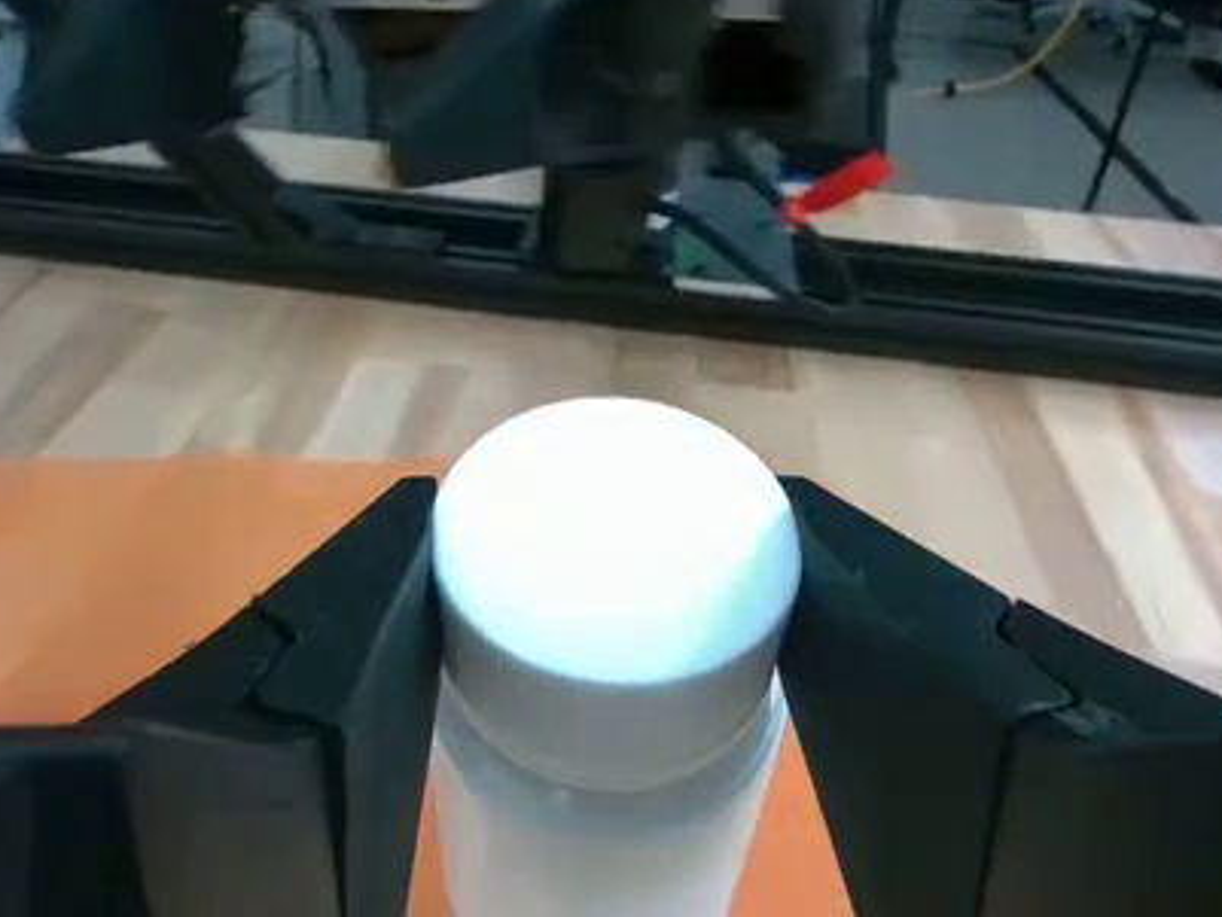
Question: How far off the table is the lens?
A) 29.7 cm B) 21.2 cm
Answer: B) 21.2 cm

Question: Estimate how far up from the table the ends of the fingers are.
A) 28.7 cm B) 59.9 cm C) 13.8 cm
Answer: C) 13.8 cm

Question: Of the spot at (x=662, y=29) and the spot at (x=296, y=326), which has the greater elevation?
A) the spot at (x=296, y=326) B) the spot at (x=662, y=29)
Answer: B) the spot at (x=662, y=29)

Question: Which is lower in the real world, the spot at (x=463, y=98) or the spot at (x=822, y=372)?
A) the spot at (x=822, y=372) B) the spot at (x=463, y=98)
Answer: A) the spot at (x=822, y=372)

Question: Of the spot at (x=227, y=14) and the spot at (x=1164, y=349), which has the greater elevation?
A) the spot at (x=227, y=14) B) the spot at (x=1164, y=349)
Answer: A) the spot at (x=227, y=14)

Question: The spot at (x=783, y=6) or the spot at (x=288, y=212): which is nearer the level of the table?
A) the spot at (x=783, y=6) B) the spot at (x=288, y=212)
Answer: B) the spot at (x=288, y=212)

